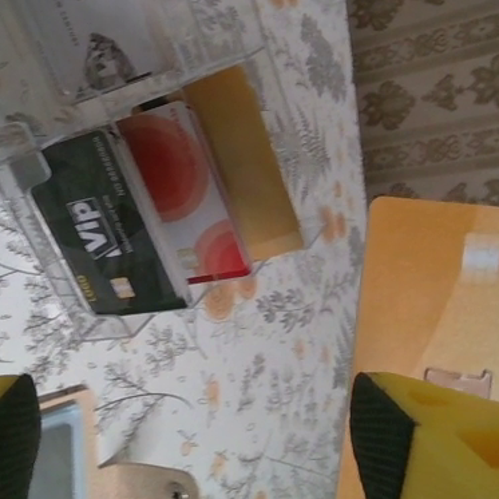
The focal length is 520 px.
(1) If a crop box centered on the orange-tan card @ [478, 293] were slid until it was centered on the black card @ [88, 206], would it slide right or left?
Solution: Left
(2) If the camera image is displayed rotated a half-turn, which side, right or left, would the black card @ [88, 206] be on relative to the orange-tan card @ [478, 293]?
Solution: Right
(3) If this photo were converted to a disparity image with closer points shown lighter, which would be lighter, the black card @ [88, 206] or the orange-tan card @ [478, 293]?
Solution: The orange-tan card
